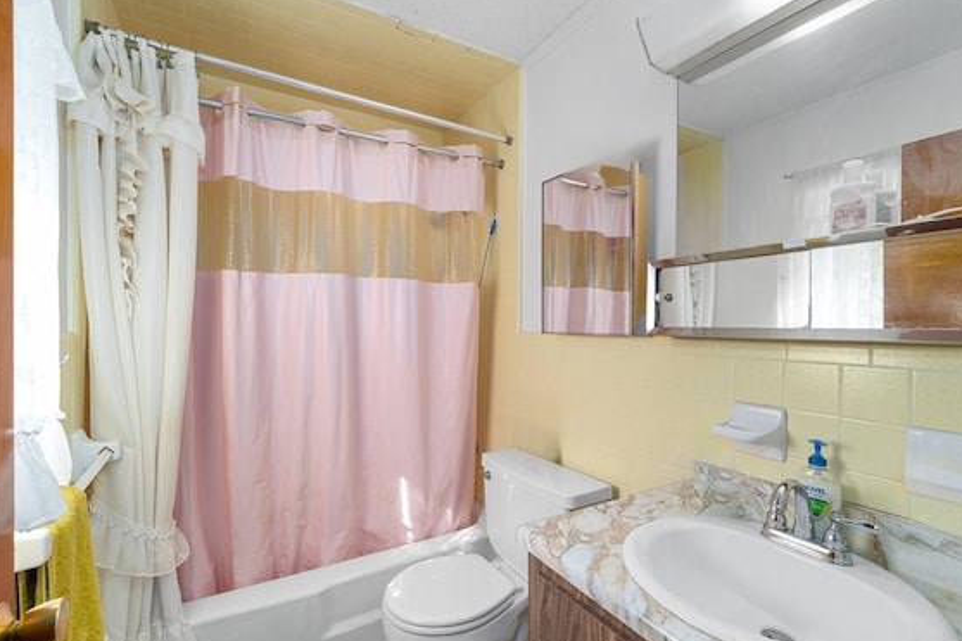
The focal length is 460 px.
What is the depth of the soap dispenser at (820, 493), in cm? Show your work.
Endpoints: (814, 439), (821, 536)
True size: about 19.1 cm
Size in the image = sqrt((821 - 814)^2 + (536 - 439)^2) = 97 px
Depth = focal length * true size / size in the image = 460 * 19.1 / 97 = 90.6 cm
